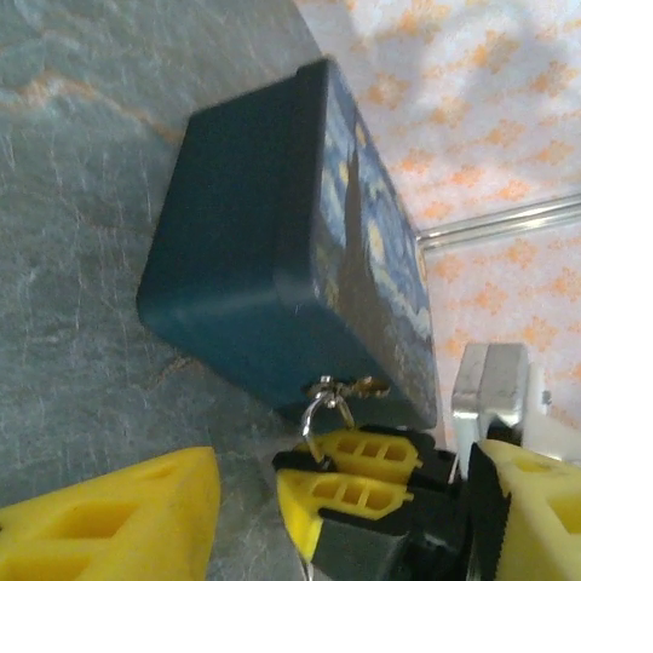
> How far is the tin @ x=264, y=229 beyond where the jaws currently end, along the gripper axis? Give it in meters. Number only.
0.086
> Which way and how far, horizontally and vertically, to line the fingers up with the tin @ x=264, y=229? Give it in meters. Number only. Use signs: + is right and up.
[-0.029, +0.020]
